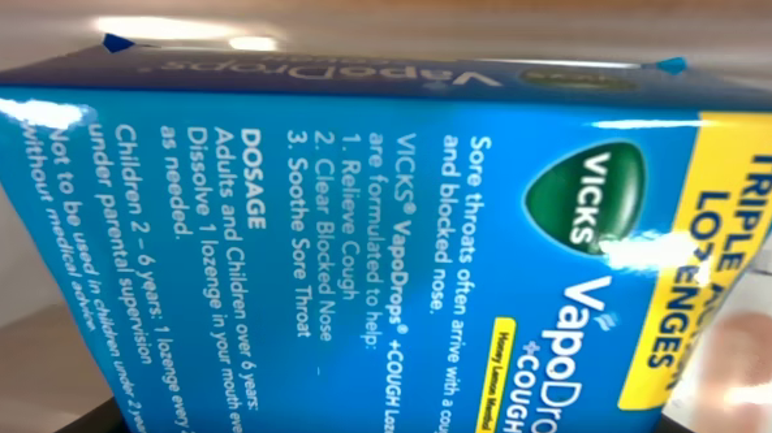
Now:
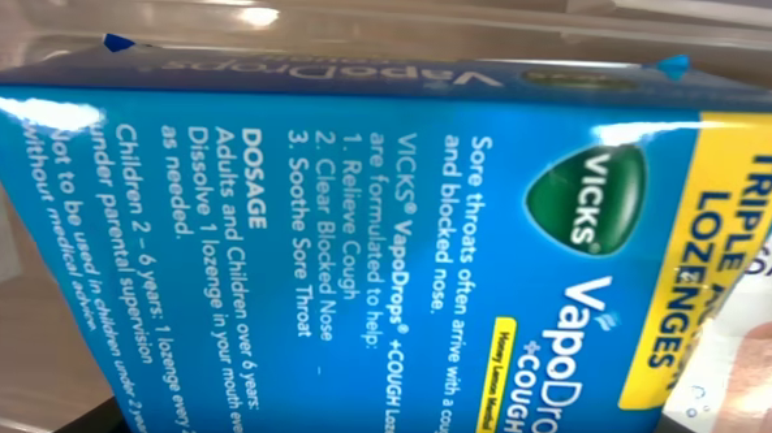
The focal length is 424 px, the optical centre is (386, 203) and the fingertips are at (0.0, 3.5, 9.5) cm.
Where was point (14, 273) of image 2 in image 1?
[40, 307]
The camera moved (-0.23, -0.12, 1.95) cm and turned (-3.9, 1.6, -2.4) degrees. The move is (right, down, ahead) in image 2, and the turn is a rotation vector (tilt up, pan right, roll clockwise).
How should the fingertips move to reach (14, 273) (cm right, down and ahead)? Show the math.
In image 1: (40, 307)
Lens distortion: small
Without the rotation = (40, 307) rotated by (3.9, -1.6, 2.4) degrees = (21, 264)
Disparity in y = 264 - 273 = -9 px, too small to triangulate
Depth ≈ 19.8 cm
Right of the camera ≈ -17.6 cm
Down from the camera ≈ 3.3 cm
Offset = (right, down, depth) - fingertips = (-17.6, 3.3, 19.8) - (0.0, 3.5, 9.5) = (-17.6, -0.2, 10.3) cm
Between the fingers? no
